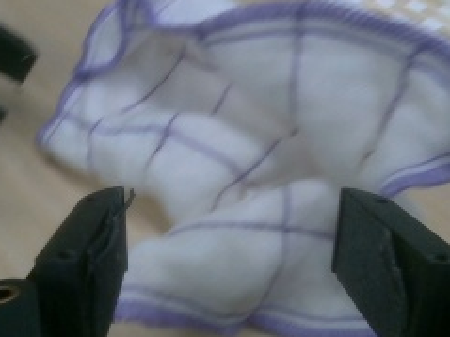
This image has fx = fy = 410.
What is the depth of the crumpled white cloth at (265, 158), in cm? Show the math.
True span ≈ 13.3 cm
Edge pixels: (228, 333), (300, 0)
Span in pixels = √((300 - 228)² + (333 - 0)²) = 341 px
Distance from the camera = focal length × true span / span in pixels = 410 × 13.3 / 341 = 16.0 cm
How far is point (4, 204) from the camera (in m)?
0.214
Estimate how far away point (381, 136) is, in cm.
14.8
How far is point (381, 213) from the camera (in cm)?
8.6
